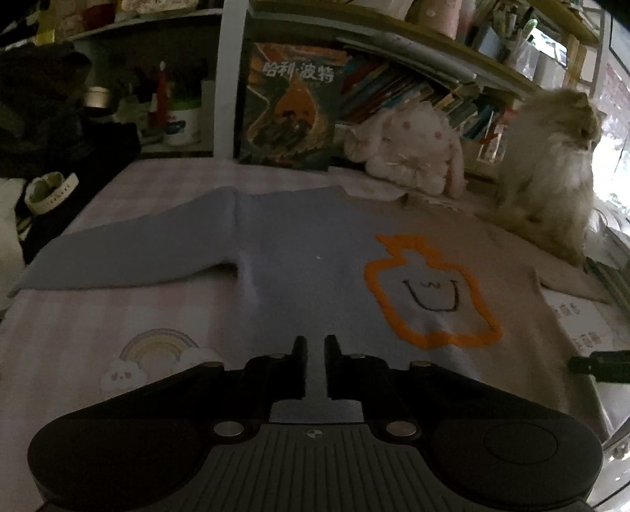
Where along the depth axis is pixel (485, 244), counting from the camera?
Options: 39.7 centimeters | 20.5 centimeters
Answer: 39.7 centimeters
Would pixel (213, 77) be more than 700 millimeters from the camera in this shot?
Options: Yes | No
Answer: No
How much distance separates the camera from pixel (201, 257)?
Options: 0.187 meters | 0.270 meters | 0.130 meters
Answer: 0.270 meters
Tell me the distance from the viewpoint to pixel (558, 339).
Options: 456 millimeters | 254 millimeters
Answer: 254 millimeters
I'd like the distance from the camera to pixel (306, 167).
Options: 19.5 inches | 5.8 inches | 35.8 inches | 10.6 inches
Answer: 19.5 inches
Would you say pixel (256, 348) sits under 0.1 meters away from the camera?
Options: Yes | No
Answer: No
